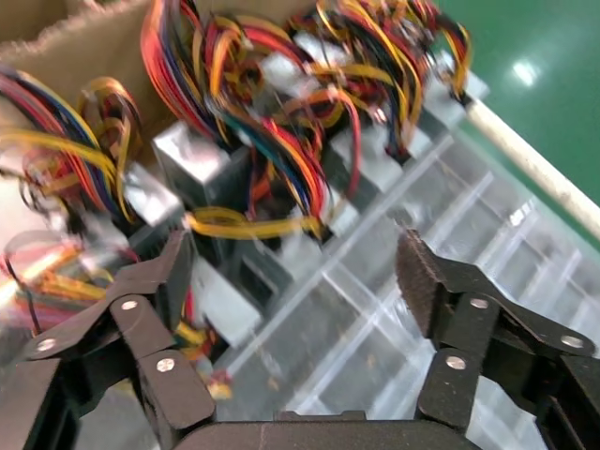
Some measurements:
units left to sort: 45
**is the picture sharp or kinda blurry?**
it's a bit blurry, especially around the wires and the metal boxes.

**I want to know how far point (84,83) is from the camera. No need to be exact. Reply in plain English.**
Somewhere near 0.34 meters.

**Say the depth of point (22,335). No need to be exact. Reply in plain English.**
0.37 meters, roughly.

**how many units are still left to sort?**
45 units

**Where along the depth axis is the point near (392,309), counting from the camera? No need to be exact. Reply in plain English.**
I'd say 0.50 meters.

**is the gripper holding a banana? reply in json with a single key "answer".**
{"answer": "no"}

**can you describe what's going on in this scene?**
a black two-fingered gripper is open over a clear plastic container split into compartments. next to it there's a jumble of metal boxes with bundles of red, yellow, orange and black wires, with some brown cardboard behind them. a green surface shows in the top right.

**Along the viewing direction, how far away is point (337,181)? No need to be exact. Reply in plain English.**
Close to 0.38 meters.

